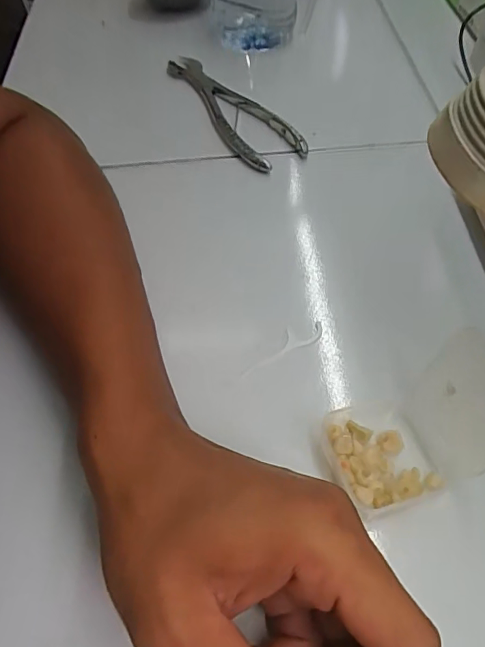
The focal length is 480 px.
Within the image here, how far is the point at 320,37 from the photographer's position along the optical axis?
86.5cm

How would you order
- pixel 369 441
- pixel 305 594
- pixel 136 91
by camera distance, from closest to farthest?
pixel 305 594
pixel 369 441
pixel 136 91

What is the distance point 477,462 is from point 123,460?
15.8cm

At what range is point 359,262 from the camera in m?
0.439

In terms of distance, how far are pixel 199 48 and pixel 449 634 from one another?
22.59 inches

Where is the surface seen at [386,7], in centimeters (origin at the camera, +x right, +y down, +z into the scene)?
(21.4, -46.2, 73.2)

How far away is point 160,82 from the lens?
0.647 metres

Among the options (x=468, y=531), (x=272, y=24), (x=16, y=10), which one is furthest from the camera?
(x=16, y=10)

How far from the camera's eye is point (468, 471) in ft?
0.717

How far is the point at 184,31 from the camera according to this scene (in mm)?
556

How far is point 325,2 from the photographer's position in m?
0.757

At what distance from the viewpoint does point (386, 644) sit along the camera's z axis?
144 mm

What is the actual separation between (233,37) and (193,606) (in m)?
0.557

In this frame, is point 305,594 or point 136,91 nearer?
point 305,594

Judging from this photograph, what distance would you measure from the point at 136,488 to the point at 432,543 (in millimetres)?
137

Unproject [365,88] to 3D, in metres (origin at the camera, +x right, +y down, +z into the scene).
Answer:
(0.245, -0.463, 0.978)

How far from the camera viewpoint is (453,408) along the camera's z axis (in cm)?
22.9

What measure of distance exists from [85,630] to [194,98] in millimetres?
608

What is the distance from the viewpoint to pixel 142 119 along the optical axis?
74.1cm

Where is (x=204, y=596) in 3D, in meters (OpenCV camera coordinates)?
(-0.013, 0.091, 0.156)

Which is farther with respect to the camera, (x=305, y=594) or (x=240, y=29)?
(x=240, y=29)

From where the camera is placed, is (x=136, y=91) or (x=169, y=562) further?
(x=136, y=91)

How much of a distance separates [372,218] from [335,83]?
707mm
